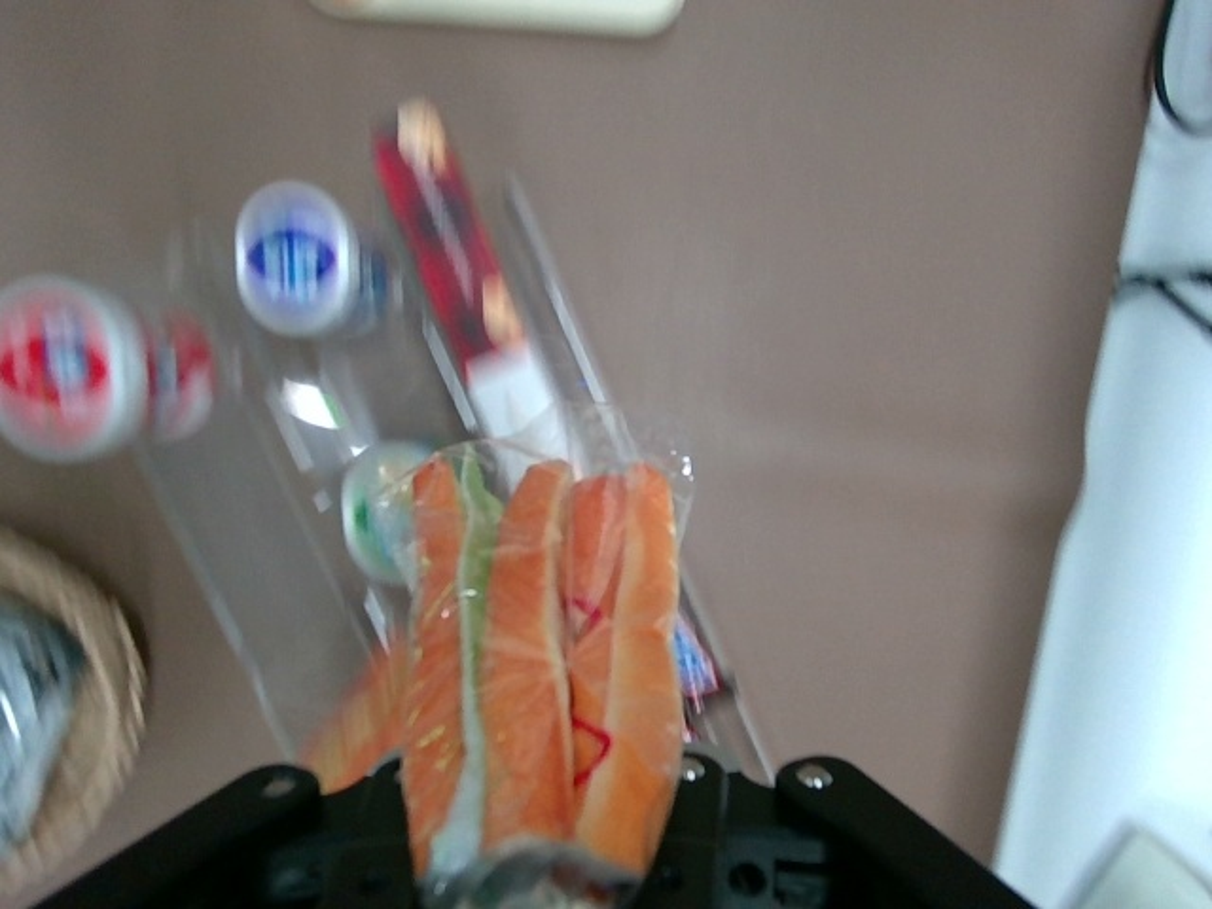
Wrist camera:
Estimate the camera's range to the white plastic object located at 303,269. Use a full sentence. The white plastic object located at 303,269 has a depth from the camera of 0.346 metres.
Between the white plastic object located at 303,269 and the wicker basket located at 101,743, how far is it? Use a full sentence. The 3D distance between the wicker basket located at 101,743 and the white plastic object located at 303,269 comes to 0.376 metres.
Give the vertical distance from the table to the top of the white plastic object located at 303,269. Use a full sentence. Measured up from the table, the highest point of the white plastic object located at 303,269 is at 0.172 metres.
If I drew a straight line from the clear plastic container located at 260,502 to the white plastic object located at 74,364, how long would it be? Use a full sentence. The clear plastic container located at 260,502 and the white plastic object located at 74,364 are 0.244 metres apart.
